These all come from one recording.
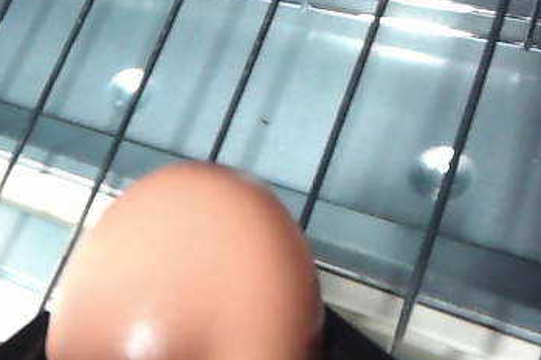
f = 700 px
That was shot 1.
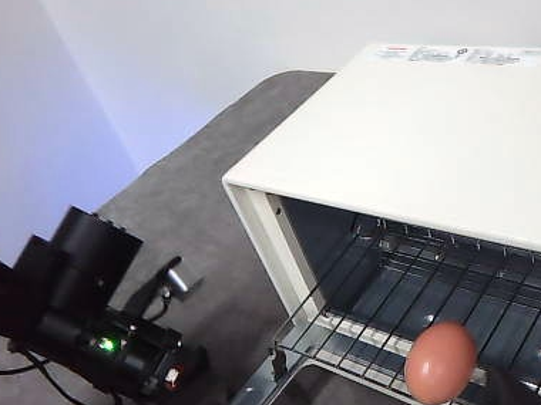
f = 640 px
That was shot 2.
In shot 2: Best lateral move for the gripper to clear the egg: left.
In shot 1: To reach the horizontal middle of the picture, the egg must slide right.
